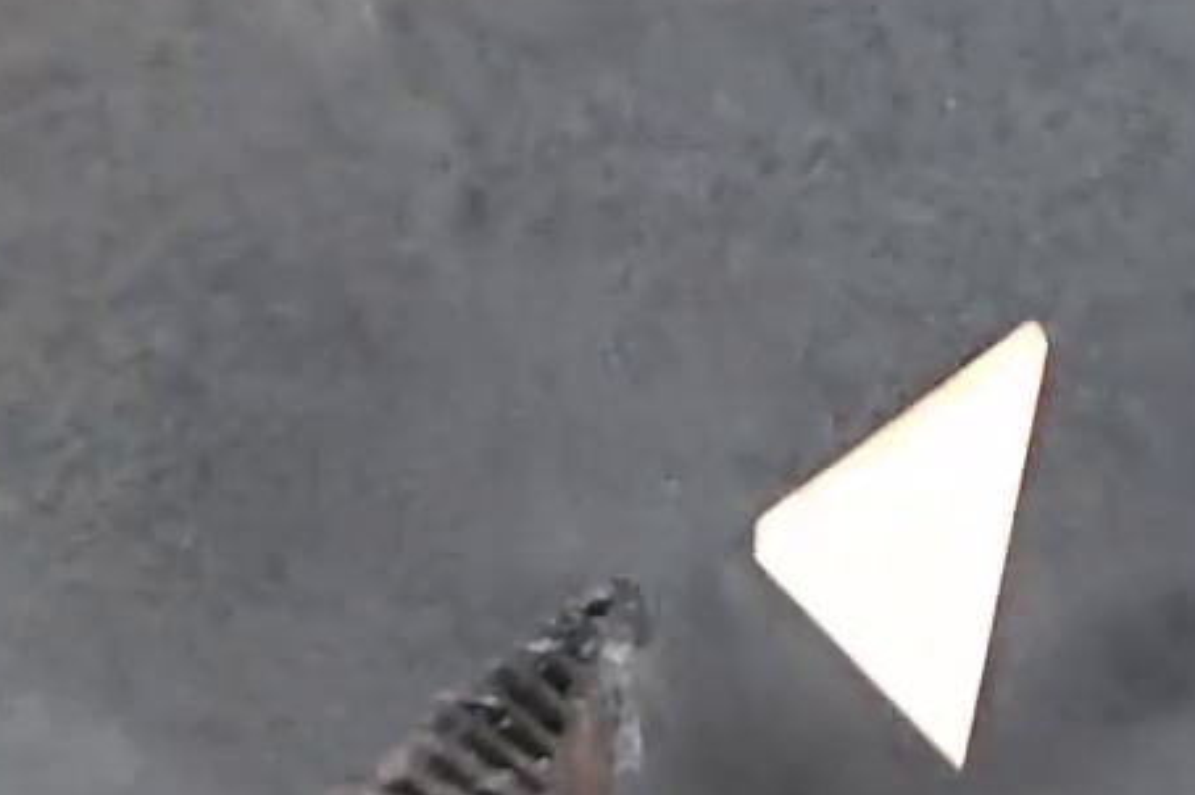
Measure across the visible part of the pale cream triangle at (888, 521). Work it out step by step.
Real size ≈ 2.7 cm
Opposite edges: (781, 499), (1008, 547)
Apparent size = √((1008 - 781)² + (547 - 499)²) = 232 px
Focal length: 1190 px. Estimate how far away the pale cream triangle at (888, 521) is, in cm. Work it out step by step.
Distance from the camera = focal length · real size / apparent size = 1190 · 2.7 / 232 = 13.8 cm
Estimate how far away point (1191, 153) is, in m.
0.116
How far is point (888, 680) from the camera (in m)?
0.148
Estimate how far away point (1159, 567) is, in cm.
14.0
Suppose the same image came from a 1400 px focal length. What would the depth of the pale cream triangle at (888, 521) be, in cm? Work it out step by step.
Distance from the camera = focal length · real size / apparent size = 1400 · 2.7 / 232 = 16.3 cm
